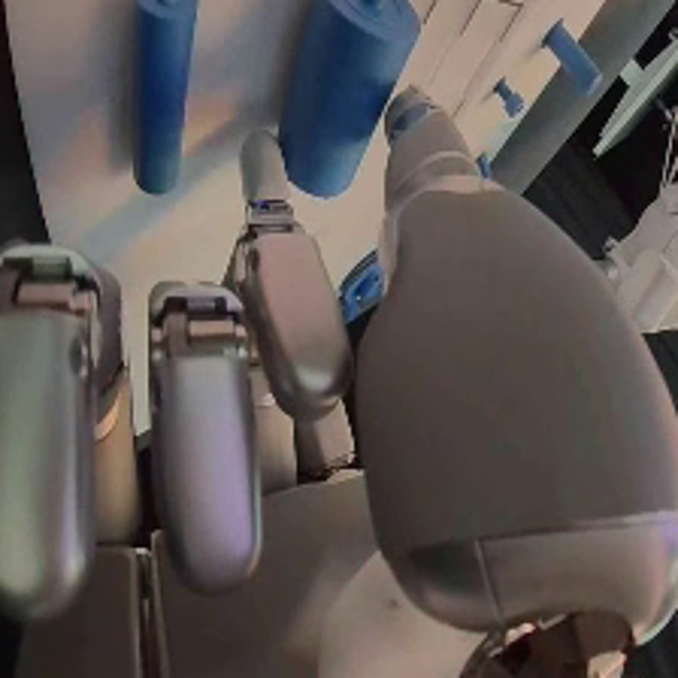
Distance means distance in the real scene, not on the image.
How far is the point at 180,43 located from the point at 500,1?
0.129 m

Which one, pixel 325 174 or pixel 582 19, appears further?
pixel 582 19

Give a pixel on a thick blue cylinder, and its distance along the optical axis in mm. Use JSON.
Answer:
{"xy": [346, 74], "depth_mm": 103}

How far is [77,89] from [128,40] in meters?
0.017

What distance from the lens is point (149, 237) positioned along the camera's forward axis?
14.9cm

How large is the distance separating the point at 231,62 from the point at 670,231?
0.377 m

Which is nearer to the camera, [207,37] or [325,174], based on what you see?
[207,37]

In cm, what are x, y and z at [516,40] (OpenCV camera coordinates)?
(10.4, -13.7, 19.7)

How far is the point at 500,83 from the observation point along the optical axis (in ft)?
0.736

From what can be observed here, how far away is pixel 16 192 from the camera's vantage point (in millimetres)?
95

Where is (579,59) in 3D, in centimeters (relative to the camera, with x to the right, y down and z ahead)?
(15.3, -13.6, 20.3)

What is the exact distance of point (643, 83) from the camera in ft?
4.101

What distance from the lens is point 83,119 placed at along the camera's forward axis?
9.1 cm

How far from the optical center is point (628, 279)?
0.316 m

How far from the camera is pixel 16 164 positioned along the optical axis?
8.9 cm

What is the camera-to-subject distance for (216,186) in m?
0.152

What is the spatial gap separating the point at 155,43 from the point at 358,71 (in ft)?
0.178

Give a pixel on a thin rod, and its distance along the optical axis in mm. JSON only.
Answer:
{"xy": [161, 80], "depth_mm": 82}

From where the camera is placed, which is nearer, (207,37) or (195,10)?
(195,10)
